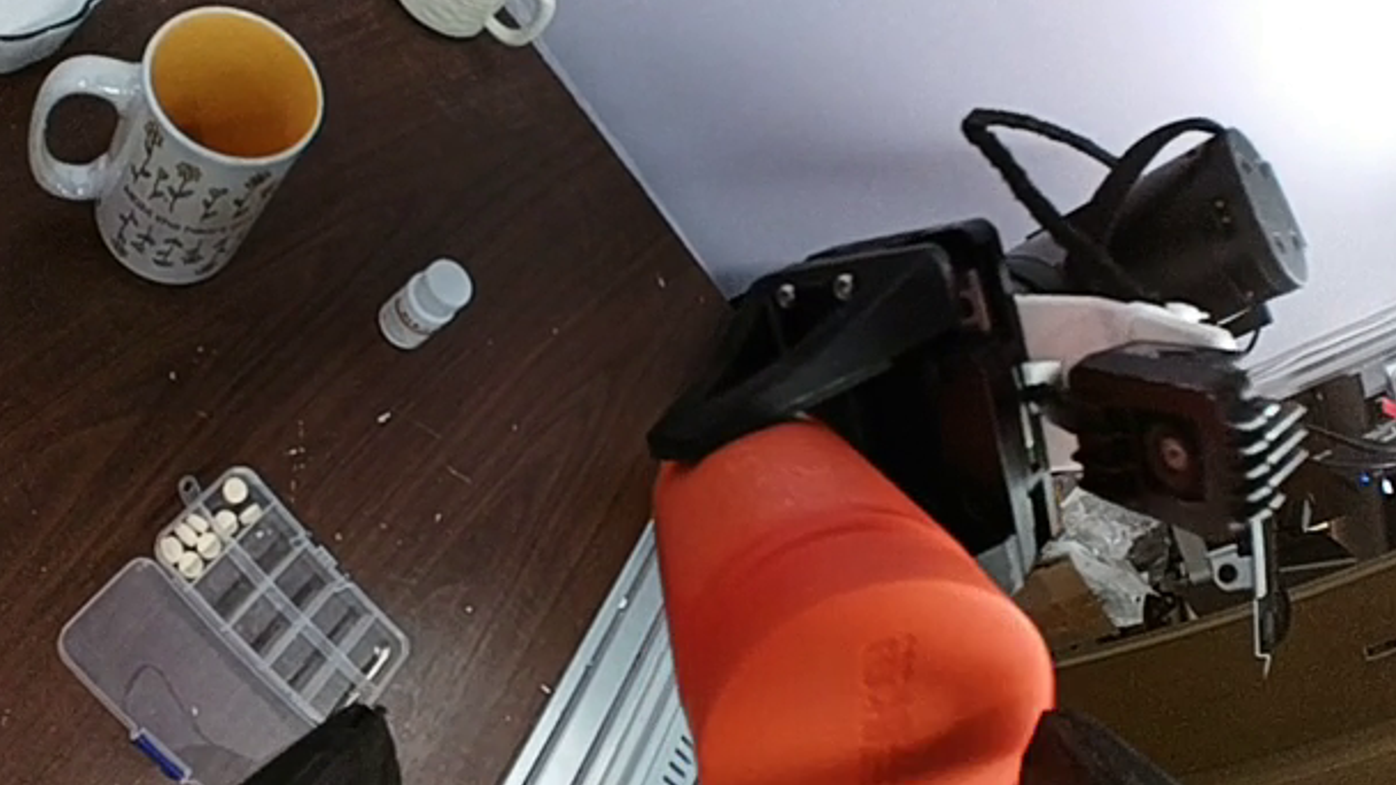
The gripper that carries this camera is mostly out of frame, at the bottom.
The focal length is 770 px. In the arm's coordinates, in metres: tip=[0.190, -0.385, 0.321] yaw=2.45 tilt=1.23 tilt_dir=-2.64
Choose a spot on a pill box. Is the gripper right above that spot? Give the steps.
Pill box: pixel (228, 659)
Going straight down, the gripper lands at: (713, 763)
Error right in the picture ≈ 0.001 m
Error up in the picture ≈ 0.051 m
Picture right, in the arm's axes = (cos(yaw), sin(yaw)) = (cos(2.45), sin(2.45)) = (-0.770, 0.638)
Picture up, in the arm's axes = (-sin(yaw), cos(yaw)) = (-0.638, -0.770)
Move = error right × picture right + error up × picture up = 0.001 × (-0.770, 0.638) + 0.051 × (-0.638, -0.770) = (-0.033, -0.039) m
New position = tip + move = (0.190, -0.385) + (-0.033, -0.039) = (0.157, -0.424) m
Length of the move = √((-0.033)² + (-0.039)²) = 0.051 m
Lined up (within 0.02 m)? 0.051 ≥ 0.02, so no
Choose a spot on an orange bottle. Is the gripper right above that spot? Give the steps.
Orange bottle: pixel (864, 685)
Going straight down, the gripper lands at: (713, 763)
Error right in the picture ≈ 0.007 m
Error up in the picture ≈ 0.009 m
Picture right, in the arm's axes = (cos(yaw), sin(yaw)) = (cos(2.45), sin(2.45)) = (-0.770, 0.638)
Picture up, in the arm's axes = (-sin(yaw), cos(yaw)) = (-0.638, -0.770)
Move = error right × picture right + error up × picture up = 0.007 × (-0.770, 0.638) + 0.009 × (-0.638, -0.770) = (-0.011, -0.002) m
New position = tip + move = (0.190, -0.385) + (-0.011, -0.002) = (0.179, -0.387) m
Length of the move = √((-0.011)² + (-0.002)²) = 0.011 m
Lined up (within 0.02 m)? 0.011 < 0.02, so yes
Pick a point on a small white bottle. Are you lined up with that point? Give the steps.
Small white bottle: pixel (441, 288)
Going straight down, the gripper lands at: (713, 763)
Error right in the picture ≈ 0.039 m (measured in the arm's xy plane; from this camera angle, the point appears left of the landing spot)
Error up in the picture ≈ 0.262 m
Picture right, in the arm's axes = (cos(yaw), sin(yaw)) = (cos(2.45), sin(2.45)) = (-0.770, 0.638)
Picture up, in the arm's axes = (-sin(yaw), cos(yaw)) = (-0.638, -0.770)
Move = error right × picture right + error up × picture up = 0.039 × (-0.770, 0.638) + 0.262 × (-0.638, -0.770) = (-0.197, -0.177) m
New position = tip + move = (0.190, -0.385) + (-0.197, -0.177) = (-0.007, -0.562) m
Length of the move = √((-0.197)² + (-0.177)²) = 0.265 m
Lined up (within 0.02 m)? 0.265 ≥ 0.02, so no
